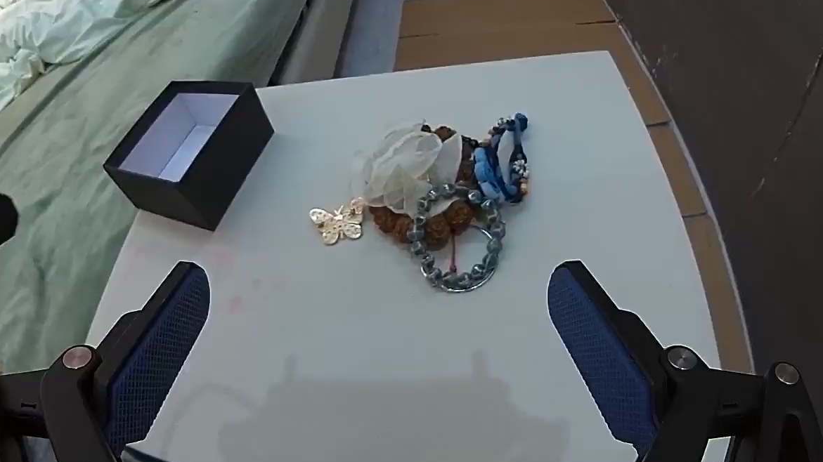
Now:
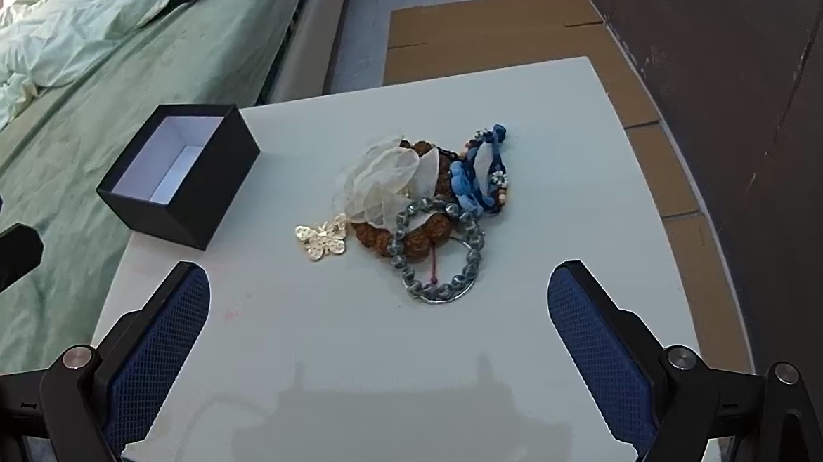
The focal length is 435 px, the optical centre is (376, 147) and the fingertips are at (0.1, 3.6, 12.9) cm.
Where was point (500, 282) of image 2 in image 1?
[518, 274]
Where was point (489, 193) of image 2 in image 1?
[511, 181]
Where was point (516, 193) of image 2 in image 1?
[537, 183]
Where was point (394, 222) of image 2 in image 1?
[415, 207]
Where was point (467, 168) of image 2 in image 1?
[490, 155]
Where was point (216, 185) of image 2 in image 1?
[228, 165]
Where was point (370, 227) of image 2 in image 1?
[389, 212]
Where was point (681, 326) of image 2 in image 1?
[700, 325]
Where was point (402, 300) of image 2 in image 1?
[418, 289]
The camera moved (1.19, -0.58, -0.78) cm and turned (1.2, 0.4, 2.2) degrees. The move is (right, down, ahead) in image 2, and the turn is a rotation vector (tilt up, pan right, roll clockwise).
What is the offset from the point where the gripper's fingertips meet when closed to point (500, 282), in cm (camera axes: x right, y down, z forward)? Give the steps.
Match in image 1: (518, 274)
Lens distortion: too large to triangulate
Estimated depth ≈ 25.3 cm
Right of the camera ≈ 7.7 cm
Down from the camera ≈ 8.4 cm
From the fingertips = (right, down, depth) - fingertips = (7.7, 8.4, 25.3) - (0.1, 3.6, 12.9) = (7.6, 4.8, 12.4) cm
If I closed now, would that point be between the fingertips? no
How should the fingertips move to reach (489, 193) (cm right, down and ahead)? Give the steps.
Match in image 1: (511, 181)
Lens distortion: too large to triangulate
Estimated depth ≈ 29.1 cm
Right of the camera ≈ 7.8 cm
Down from the camera ≈ 3.2 cm
From the fingertips = (right, down, depth) - fingertips = (7.8, 3.2, 29.1) - (0.1, 3.6, 12.9) = (7.7, -0.4, 16.2) cm
If I closed now, would that point be between the fingertips? no
